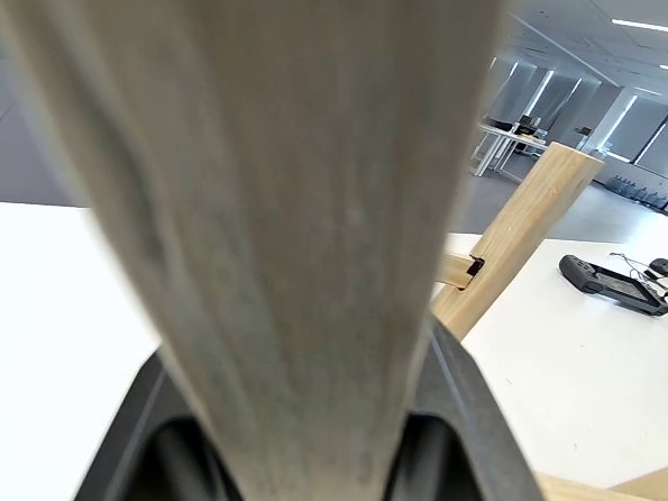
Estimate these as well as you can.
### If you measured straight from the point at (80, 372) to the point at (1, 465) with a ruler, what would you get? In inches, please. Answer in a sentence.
I'd say 2.7 in.

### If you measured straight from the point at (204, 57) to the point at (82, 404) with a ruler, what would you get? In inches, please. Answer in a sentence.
I'd say 10.4 in.

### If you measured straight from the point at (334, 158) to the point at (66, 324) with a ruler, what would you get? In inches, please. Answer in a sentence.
I'd say 12.3 in.

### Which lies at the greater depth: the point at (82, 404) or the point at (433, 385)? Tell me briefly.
The point at (82, 404).

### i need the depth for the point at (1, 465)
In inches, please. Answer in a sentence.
The point at (1, 465) sits about 7.0 in away.

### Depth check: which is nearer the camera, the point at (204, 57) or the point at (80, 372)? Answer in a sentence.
I'd say the point at (204, 57).

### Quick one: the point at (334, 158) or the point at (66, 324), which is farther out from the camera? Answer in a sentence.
The point at (66, 324) is further away.

